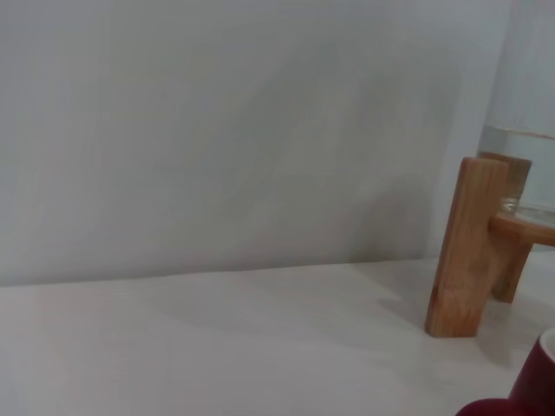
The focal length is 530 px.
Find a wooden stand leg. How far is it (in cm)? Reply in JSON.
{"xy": [474, 256], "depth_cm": 40.6}
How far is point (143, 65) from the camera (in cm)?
41.2
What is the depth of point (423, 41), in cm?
53.8
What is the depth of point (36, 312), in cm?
36.6
